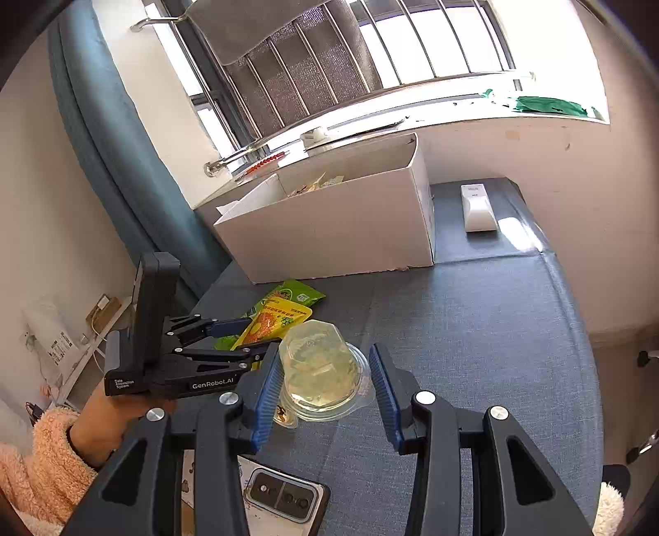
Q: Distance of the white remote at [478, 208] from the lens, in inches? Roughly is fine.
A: The white remote at [478, 208] sits about 11 in away.
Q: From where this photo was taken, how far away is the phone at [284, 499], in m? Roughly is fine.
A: It's about 0.13 m away.
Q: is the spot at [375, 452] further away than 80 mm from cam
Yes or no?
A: yes
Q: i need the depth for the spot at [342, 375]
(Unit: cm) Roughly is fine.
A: 11 cm or so.
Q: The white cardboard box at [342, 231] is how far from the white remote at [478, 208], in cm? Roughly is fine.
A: Roughly 19 cm.
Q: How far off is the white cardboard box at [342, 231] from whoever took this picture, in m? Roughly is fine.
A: Approximately 0.28 m.
